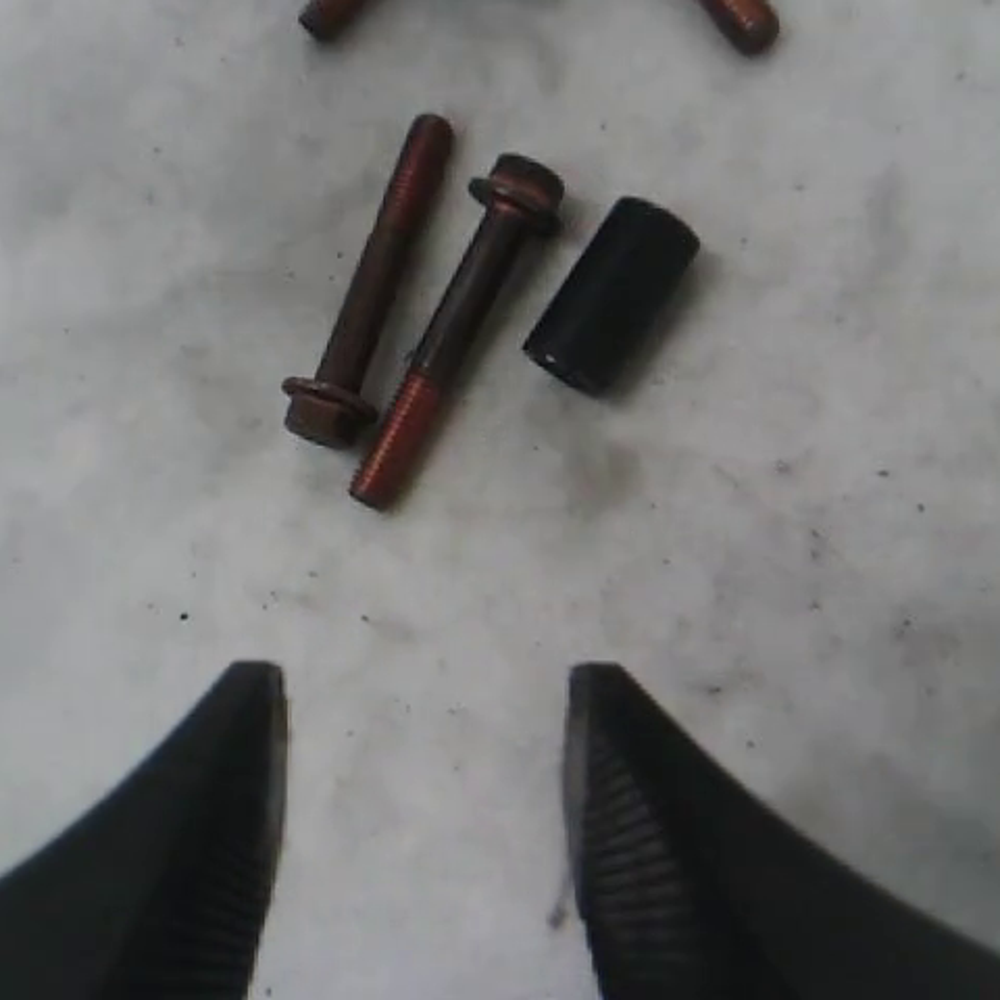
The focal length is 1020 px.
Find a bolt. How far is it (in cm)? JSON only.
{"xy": [519, 196], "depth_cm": 20.0}
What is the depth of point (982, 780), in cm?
15.8
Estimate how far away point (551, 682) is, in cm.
18.7
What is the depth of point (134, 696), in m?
0.219
